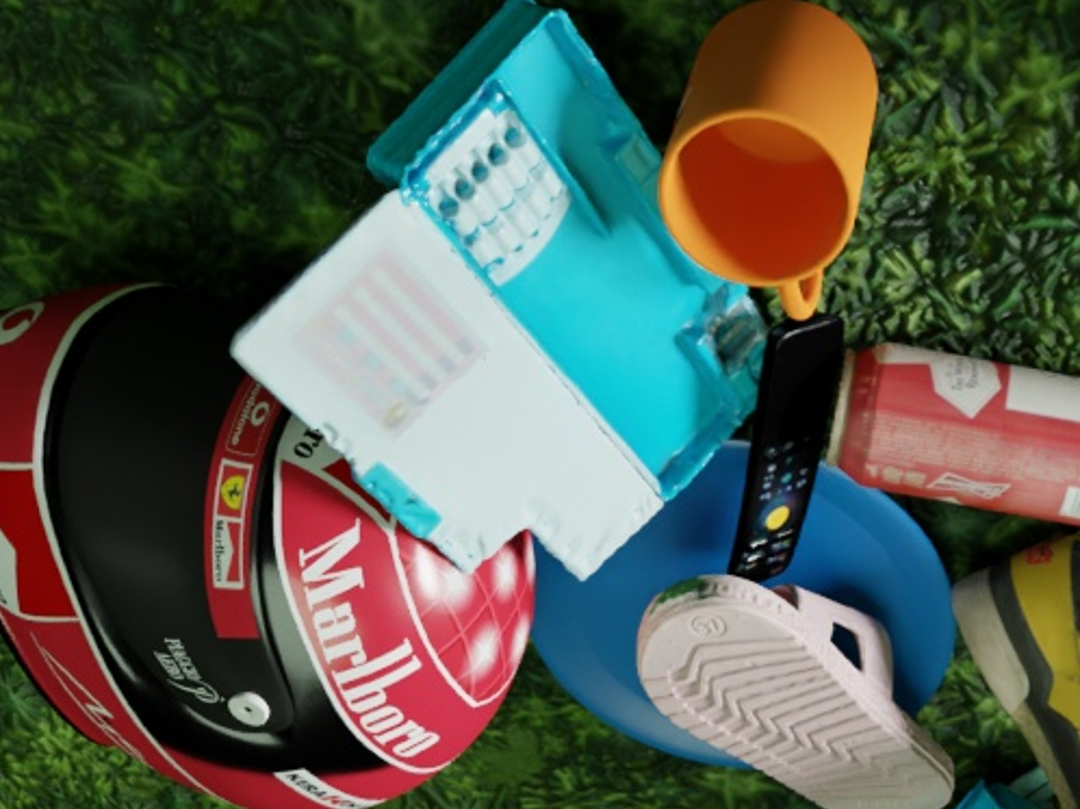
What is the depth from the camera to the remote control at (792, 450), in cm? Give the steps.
Edge pixels: (816, 315), (761, 584)
True size across the line of sight ≈ 12.7 cm
Size in pixels = √((816 - 761)² + (584 - 315)²) = 275 px
Focal length ≈ 1990 px
Depth = focal length × true size / size in pixels = 1990 × 12.7 / 275 = 91.9 cm
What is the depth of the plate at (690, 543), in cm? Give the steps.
Edge pixels: (533, 612), (953, 612)
True size across the line of sight ≈ 21.6 cm
Size in pixels = 953 - 533 = 420 px
Depth = focal length × true size / size in pixels = 1990 × 21.6 / 420 = 102.3 cm
